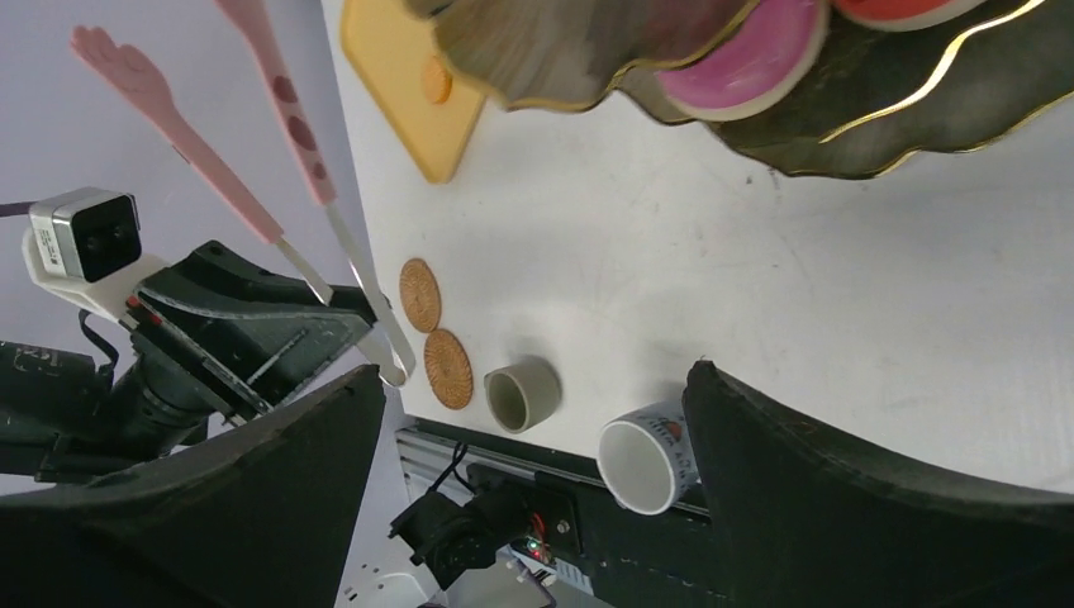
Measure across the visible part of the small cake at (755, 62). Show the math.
Actual span ≈ 3.0 cm
Endpoints: (736, 34), (781, 98)
Apparent span = √((781 - 736)² + (98 - 34)²) = 78 px
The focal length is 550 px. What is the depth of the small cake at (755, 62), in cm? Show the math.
Distance = focal length × actual span / apparent span = 550 × 3.0 / 78 = 21.2 cm
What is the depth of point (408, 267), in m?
0.73
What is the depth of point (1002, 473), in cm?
29.6
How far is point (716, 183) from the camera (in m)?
0.39
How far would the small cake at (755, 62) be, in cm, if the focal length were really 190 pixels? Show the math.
Distance = focal length × actual span / apparent span = 190 × 3.0 / 78 = 7.3 cm
